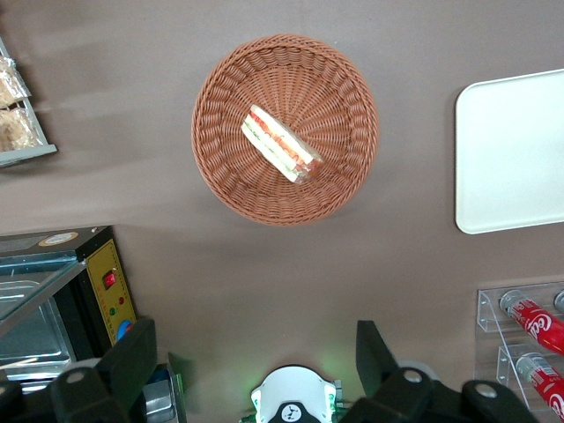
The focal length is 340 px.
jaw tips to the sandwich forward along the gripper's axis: 0.36 m
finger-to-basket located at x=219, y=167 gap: 0.45 m
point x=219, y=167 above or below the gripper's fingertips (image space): above
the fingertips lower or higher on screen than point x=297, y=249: lower
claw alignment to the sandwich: right 0.01 m and up 0.10 m
